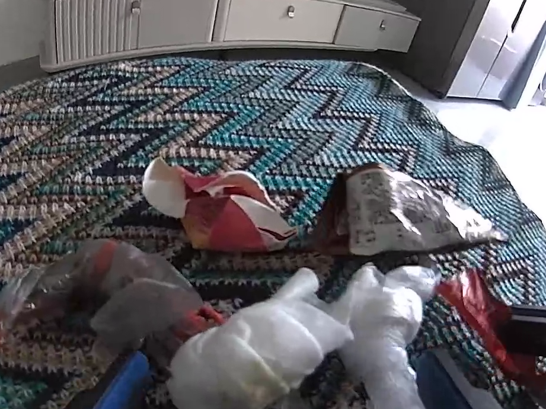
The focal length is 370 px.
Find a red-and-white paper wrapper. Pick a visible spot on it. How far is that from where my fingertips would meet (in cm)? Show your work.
Where the fingertips would meet: pixel (283, 344), depth ≈ 13.1 cm
Red-and-white paper wrapper: pixel (224, 212), depth ≈ 14.3 cm
Forward = object depth - fingertip depth = 14.3 - 13.1 = 1.2 cm
Right of the fingertips ≈ -2.3 cm
Down from the fingertips ≈ -4.9 cm
Total distance = √(forward² + right² + down²) = √(1.2² + (-2.3)² + (-4.9)²) = 5.5 cm
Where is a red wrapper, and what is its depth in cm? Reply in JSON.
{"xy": [479, 313], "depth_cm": 13.9}
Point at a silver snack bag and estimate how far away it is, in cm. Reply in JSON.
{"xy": [402, 212], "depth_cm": 16.1}
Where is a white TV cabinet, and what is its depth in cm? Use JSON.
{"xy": [230, 16], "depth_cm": 116.0}
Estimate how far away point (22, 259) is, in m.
0.14
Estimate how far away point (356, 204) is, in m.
0.17
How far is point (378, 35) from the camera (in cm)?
159.2
